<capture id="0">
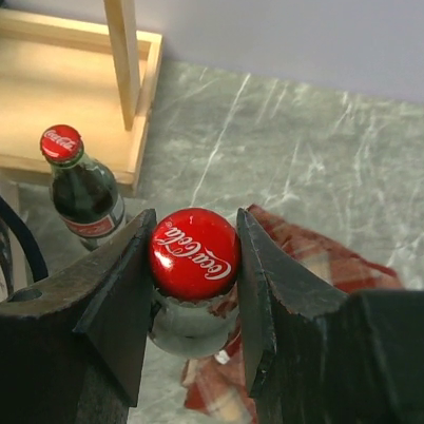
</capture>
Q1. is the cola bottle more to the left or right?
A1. left

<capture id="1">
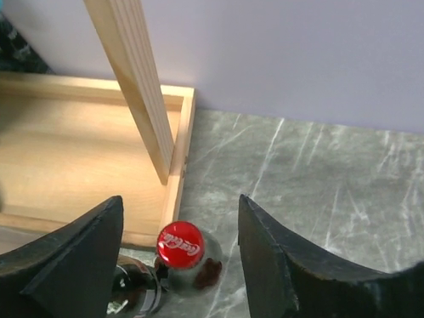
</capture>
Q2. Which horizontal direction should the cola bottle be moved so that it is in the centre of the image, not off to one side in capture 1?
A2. right

